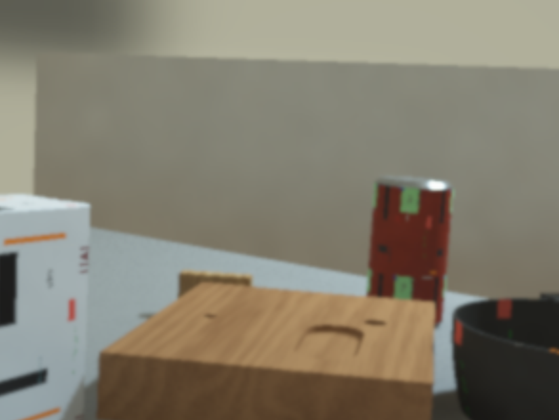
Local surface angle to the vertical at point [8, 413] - 0 deg
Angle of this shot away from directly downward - 84 deg
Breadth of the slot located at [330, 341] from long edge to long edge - 4cm
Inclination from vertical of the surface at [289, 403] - 0 deg
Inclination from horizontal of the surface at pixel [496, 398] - 79 deg
